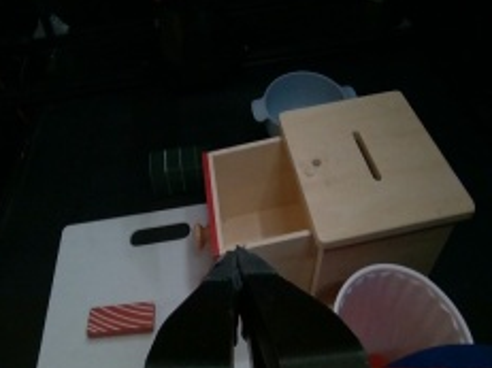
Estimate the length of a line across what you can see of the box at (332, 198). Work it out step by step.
Real span ~ 23.7 cm
Edges: (211, 234), (449, 165)
Span in the image = sqrt((449 - 211)**2 + (234 - 165)**2) = 248 px
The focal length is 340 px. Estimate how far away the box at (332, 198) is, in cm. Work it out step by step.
Distance = focal length * real span / span in the image = 340 * 23.7 / 248 = 32.5 cm
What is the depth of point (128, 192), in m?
0.499
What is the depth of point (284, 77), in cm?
52.1
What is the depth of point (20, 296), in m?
0.412
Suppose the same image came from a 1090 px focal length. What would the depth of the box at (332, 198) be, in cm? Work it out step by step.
Distance = focal length * real span / span in the image = 1090 * 23.7 / 248 = 104.2 cm
